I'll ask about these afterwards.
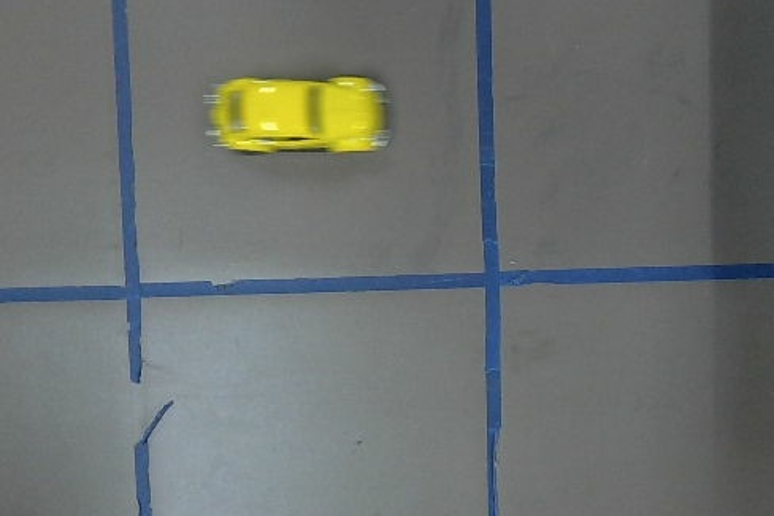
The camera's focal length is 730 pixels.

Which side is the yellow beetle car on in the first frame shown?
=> Left.
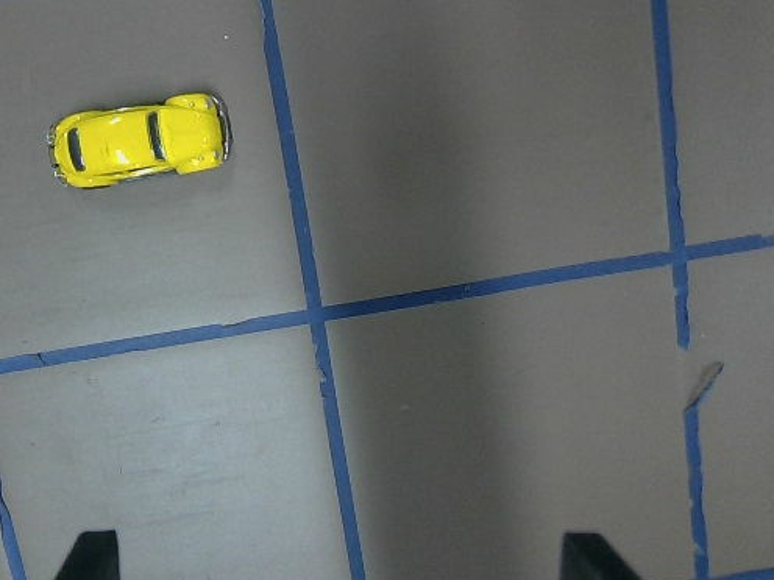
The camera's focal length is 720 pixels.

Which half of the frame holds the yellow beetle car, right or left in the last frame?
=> Left.
